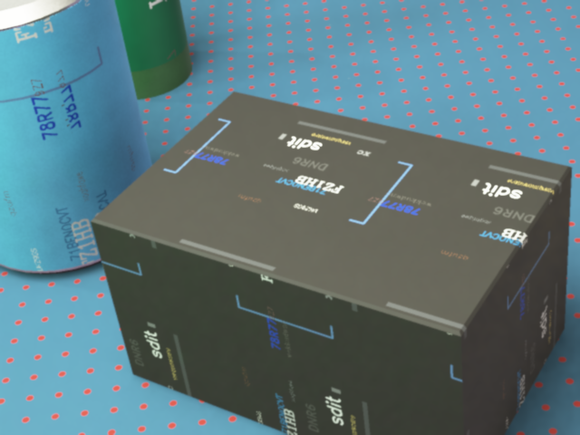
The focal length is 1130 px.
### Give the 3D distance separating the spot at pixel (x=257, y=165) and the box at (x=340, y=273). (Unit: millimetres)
The distance is about 61 millimetres.

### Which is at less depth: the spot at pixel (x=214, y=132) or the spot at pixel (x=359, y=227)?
The spot at pixel (x=359, y=227) is closer to the camera.

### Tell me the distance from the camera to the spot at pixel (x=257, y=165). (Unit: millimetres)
It's 355 millimetres away.

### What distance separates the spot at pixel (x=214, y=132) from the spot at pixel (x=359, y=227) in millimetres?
That's roughly 73 millimetres.

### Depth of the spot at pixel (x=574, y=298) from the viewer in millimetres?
Roughly 388 millimetres from the viewpoint.

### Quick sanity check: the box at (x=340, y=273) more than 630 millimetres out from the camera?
No

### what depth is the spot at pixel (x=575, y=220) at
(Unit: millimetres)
The spot at pixel (x=575, y=220) sits about 422 millimetres away.

